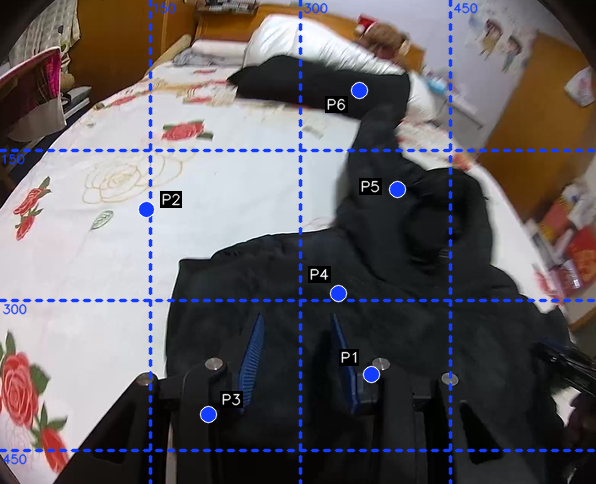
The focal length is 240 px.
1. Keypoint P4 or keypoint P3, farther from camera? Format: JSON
{"value": "keypoint P4"}
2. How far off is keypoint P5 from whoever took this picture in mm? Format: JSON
{"value_mm": 253}
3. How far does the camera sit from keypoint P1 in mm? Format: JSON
{"value_mm": 67}
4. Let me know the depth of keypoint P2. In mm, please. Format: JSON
{"value_mm": 243}
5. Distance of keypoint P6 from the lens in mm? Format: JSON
{"value_mm": 566}
